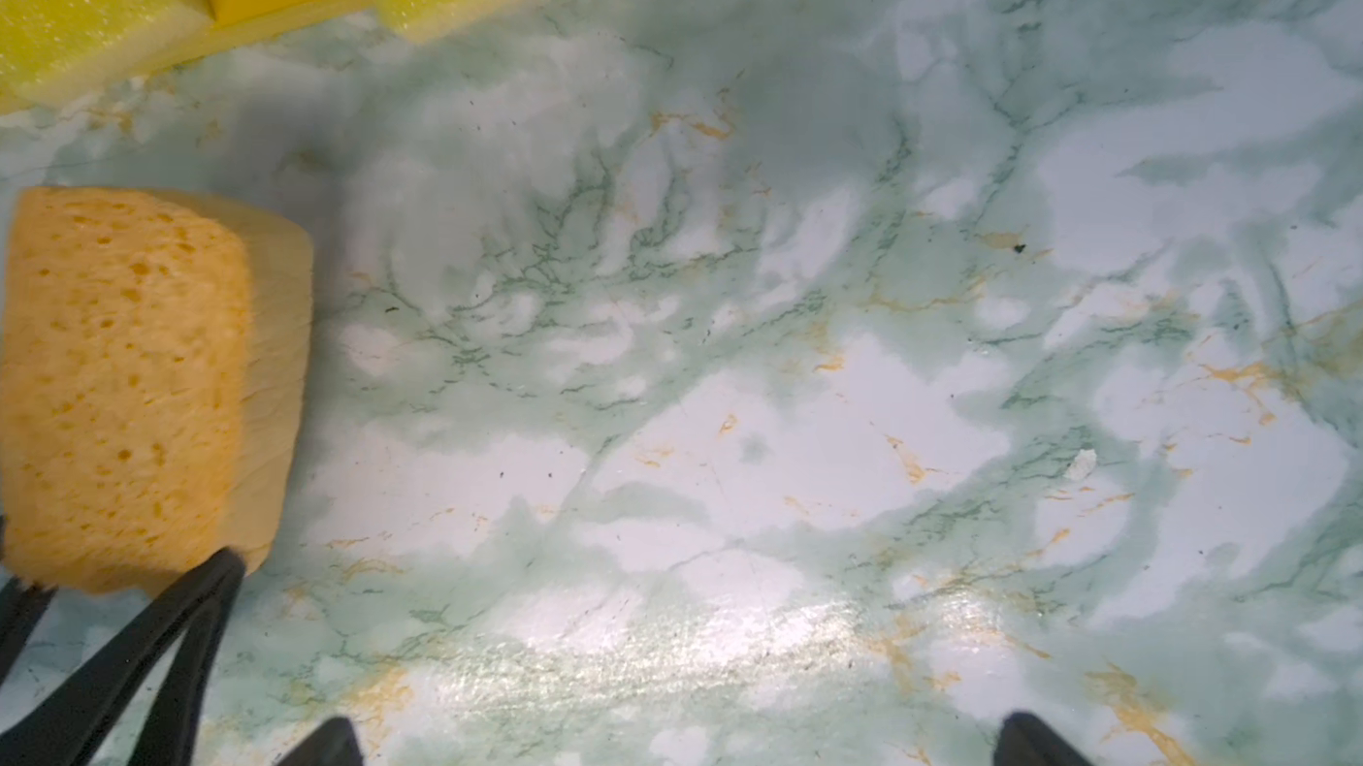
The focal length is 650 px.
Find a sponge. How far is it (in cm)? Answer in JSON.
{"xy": [155, 284], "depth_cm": 18.2}
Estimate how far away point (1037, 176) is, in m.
0.20
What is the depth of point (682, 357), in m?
0.22
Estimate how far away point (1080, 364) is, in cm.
20.6
